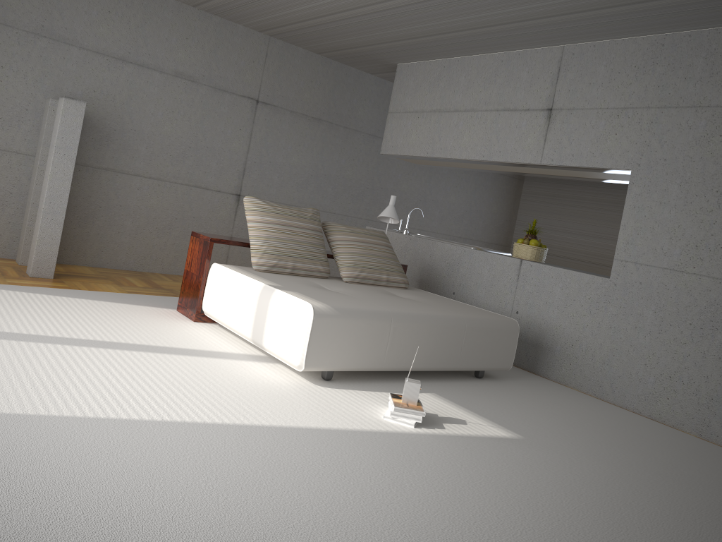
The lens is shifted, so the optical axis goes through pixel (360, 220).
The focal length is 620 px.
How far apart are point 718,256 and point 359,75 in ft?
17.8

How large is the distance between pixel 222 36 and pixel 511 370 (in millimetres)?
5049

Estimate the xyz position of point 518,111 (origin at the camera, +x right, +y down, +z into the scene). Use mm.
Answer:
(1618, -1120, 6399)

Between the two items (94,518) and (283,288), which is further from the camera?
(283,288)

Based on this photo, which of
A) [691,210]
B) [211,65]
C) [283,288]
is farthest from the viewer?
[211,65]

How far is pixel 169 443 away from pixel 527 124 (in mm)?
4774

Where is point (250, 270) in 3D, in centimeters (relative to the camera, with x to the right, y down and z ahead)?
(-90, 41, 511)

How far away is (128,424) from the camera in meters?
2.84

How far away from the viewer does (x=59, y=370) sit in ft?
11.1

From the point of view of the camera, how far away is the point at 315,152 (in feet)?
28.0

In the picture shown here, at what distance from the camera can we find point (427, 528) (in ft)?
7.90

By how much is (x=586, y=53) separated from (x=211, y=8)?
4170 millimetres

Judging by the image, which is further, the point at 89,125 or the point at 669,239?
the point at 89,125

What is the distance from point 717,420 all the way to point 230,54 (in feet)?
20.5

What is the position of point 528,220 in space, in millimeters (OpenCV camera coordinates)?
(2978, -10, 11084)

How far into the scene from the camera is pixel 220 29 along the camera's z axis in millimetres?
7499

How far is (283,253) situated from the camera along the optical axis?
5.26 meters

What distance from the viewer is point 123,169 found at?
7014 mm

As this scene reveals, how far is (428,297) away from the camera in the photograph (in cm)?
569

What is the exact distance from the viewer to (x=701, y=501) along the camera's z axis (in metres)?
3.29

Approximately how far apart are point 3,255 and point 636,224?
241 inches

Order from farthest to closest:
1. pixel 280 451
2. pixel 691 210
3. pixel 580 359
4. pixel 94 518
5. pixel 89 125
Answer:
pixel 89 125 → pixel 580 359 → pixel 691 210 → pixel 280 451 → pixel 94 518

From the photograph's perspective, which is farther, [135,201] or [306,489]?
[135,201]
